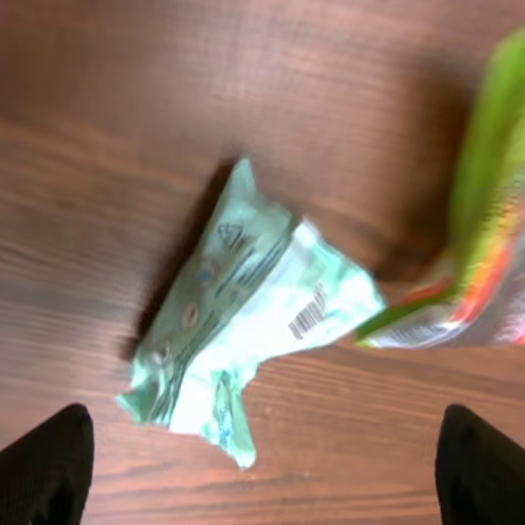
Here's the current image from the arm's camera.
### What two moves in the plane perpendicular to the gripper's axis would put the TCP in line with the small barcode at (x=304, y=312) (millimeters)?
It's 18 mm to the right and 28 mm down in the gripper's frame.

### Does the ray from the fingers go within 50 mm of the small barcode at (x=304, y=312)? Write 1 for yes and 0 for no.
1

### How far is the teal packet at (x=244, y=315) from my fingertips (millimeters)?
84 mm away.

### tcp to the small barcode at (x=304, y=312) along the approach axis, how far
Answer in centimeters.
The small barcode at (x=304, y=312): 9.0 cm.

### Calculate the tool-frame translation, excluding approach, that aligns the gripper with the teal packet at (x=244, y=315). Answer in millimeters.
To line the gripper up with the teal packet at (x=244, y=315) in its own frame, it should move 5 mm to the left and 23 mm down.

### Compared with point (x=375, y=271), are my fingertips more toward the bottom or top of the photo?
The fingertips are nearer the bottom of the photo than point (x=375, y=271).

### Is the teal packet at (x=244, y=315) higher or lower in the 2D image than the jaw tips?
The teal packet at (x=244, y=315) is higher in the 2D image.

